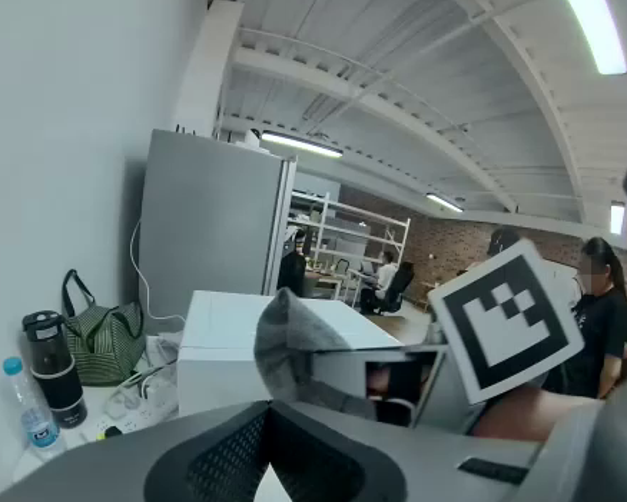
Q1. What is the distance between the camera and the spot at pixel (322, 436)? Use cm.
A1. approx. 5.9 cm

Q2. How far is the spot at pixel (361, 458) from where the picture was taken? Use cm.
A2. approx. 4.6 cm

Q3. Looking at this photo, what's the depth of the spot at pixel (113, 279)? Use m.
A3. approx. 0.575 m

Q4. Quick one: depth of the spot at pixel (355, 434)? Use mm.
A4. approx. 62 mm

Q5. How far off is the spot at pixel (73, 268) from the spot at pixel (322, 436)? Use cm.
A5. approx. 68.5 cm

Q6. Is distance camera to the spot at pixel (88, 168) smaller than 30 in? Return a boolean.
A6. true

